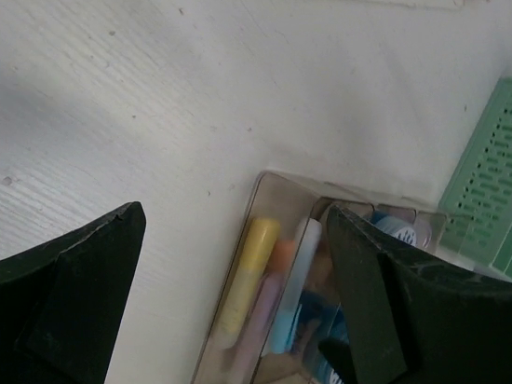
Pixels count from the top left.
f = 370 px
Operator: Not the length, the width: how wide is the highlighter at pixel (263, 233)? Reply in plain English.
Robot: The real-world width of the highlighter at pixel (263, 233) is close to 2.0 centimetres.
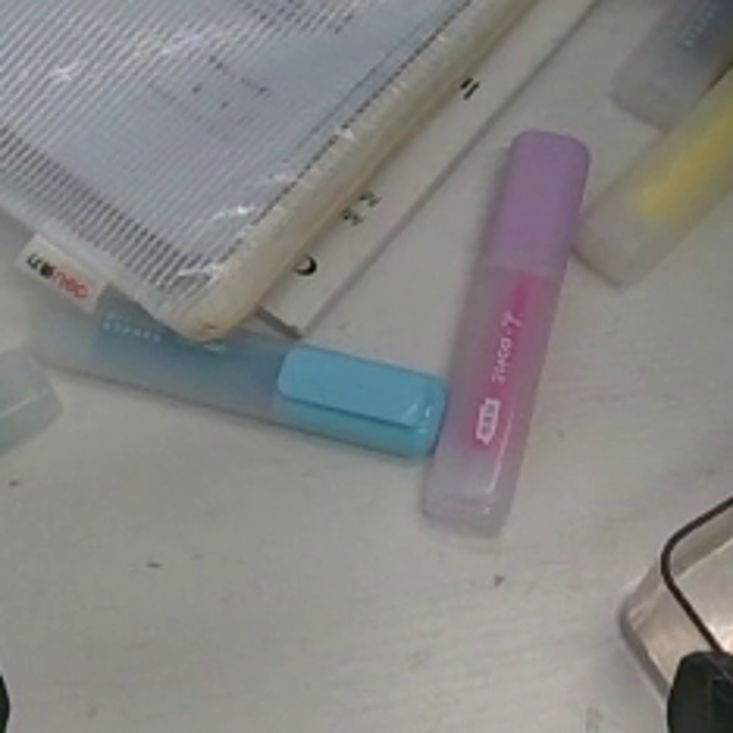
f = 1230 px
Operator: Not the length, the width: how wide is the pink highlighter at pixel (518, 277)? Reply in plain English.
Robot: The real-world width of the pink highlighter at pixel (518, 277) is close to 2.5 centimetres.
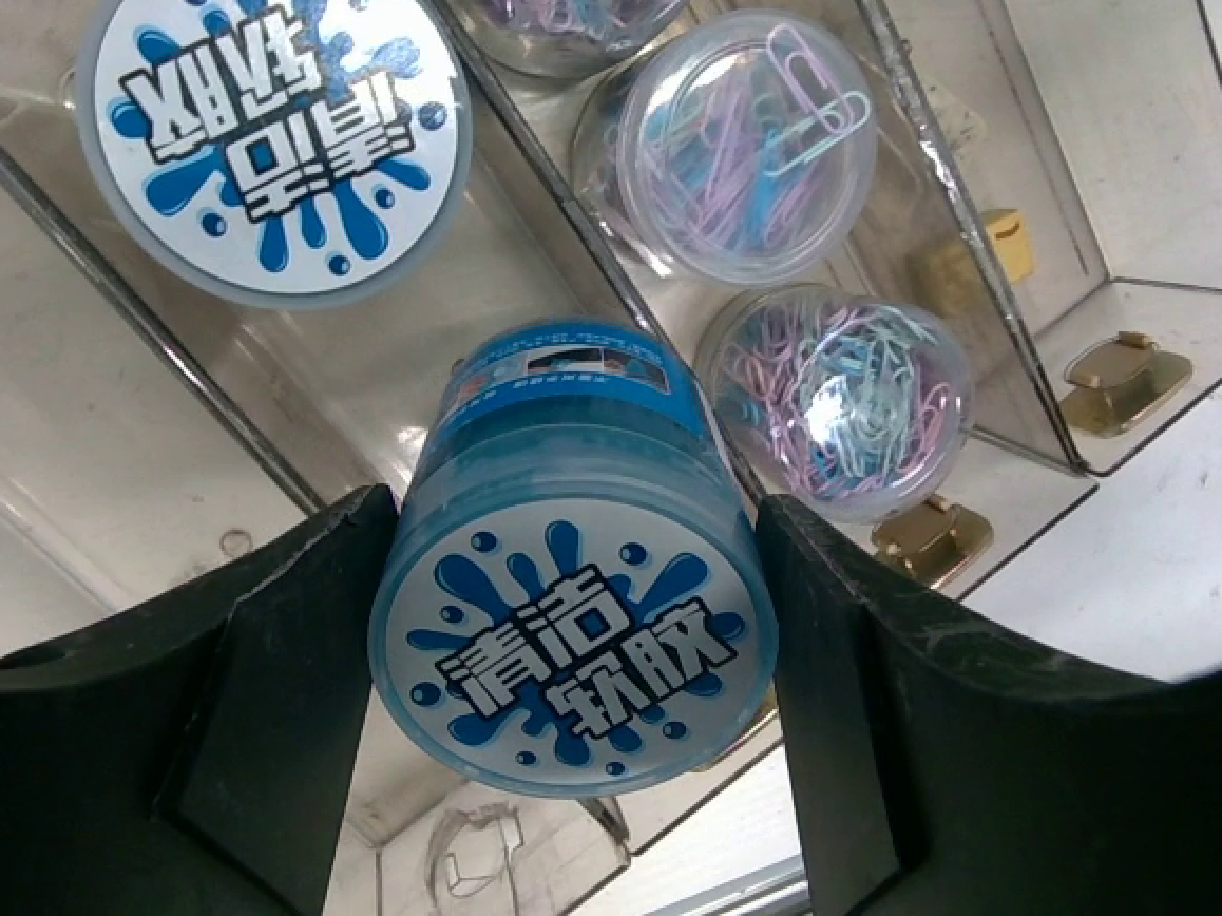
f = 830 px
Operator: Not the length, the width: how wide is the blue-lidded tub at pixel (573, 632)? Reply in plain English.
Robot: The real-world width of the blue-lidded tub at pixel (573, 632) is close to 5.5 centimetres.
